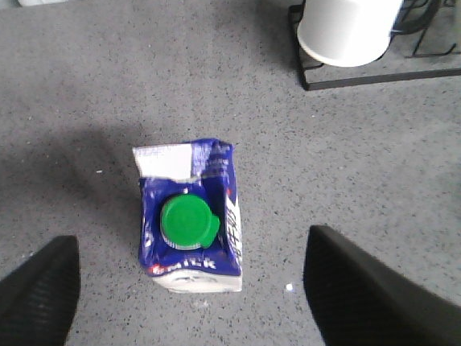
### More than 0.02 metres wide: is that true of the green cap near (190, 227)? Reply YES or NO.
YES

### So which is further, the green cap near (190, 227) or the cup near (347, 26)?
The cup

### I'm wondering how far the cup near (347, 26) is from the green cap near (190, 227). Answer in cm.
About 25.6 centimetres

